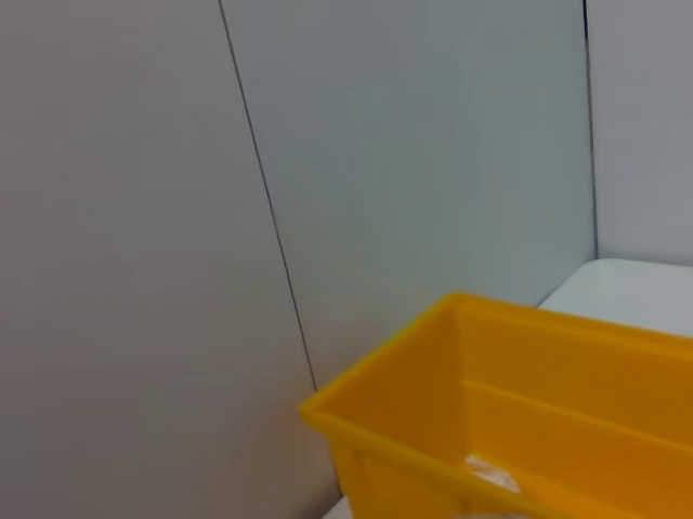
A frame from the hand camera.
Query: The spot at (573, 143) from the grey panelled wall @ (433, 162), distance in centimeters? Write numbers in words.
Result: Twenty-two centimetres
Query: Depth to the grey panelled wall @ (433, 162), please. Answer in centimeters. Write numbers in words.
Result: Forty-nine centimetres
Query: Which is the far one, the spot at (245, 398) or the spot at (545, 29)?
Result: The spot at (545, 29)
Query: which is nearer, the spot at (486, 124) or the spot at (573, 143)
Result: The spot at (486, 124)
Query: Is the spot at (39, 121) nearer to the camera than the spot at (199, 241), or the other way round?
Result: The spot at (39, 121)
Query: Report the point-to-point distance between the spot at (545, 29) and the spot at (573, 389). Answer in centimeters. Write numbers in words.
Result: Thirty-four centimetres
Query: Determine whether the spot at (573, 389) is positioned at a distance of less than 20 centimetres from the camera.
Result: No
